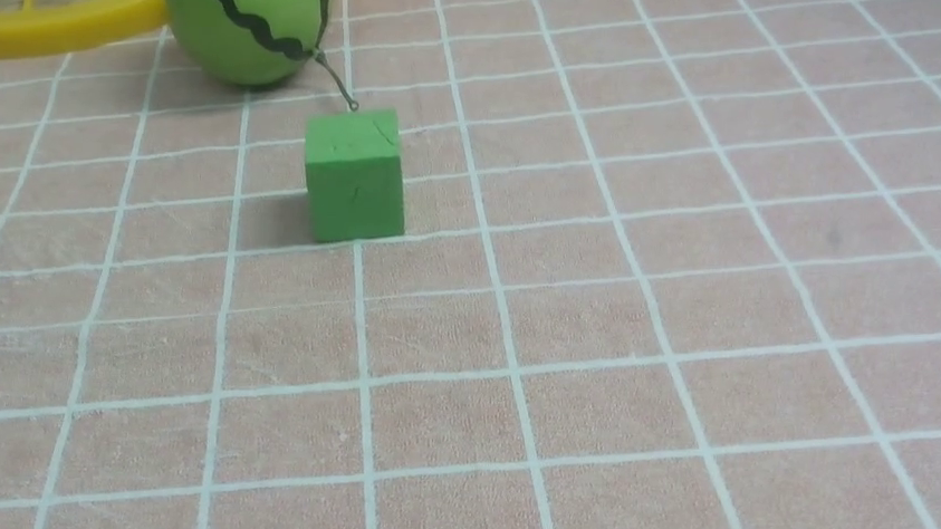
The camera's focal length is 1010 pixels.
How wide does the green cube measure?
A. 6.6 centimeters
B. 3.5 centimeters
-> B. 3.5 centimeters
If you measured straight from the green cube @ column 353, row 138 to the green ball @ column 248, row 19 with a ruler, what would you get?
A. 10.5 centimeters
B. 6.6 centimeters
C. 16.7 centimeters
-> A. 10.5 centimeters
